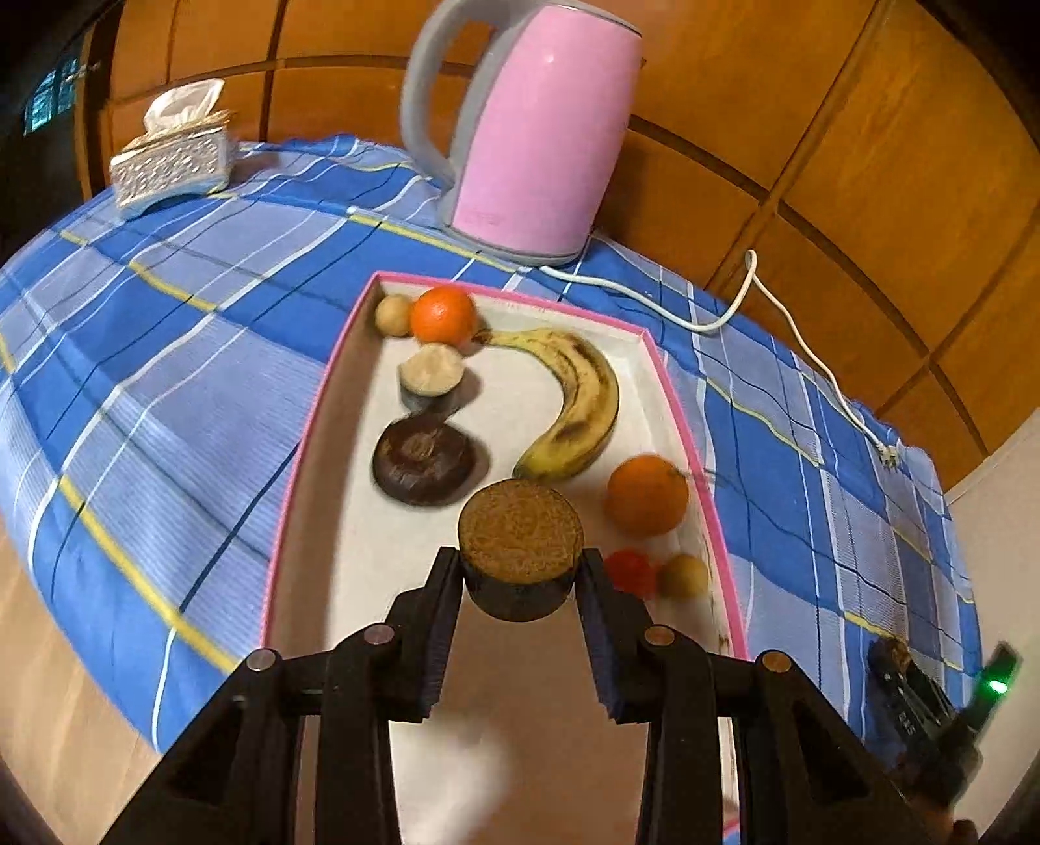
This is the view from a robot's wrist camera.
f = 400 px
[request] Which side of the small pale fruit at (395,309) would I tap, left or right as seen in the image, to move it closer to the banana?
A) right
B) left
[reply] B
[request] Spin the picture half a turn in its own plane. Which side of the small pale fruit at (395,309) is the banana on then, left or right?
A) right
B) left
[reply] B
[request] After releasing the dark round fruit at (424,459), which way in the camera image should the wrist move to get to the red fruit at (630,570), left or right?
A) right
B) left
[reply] A
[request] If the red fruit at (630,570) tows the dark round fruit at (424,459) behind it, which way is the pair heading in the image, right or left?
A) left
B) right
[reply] B
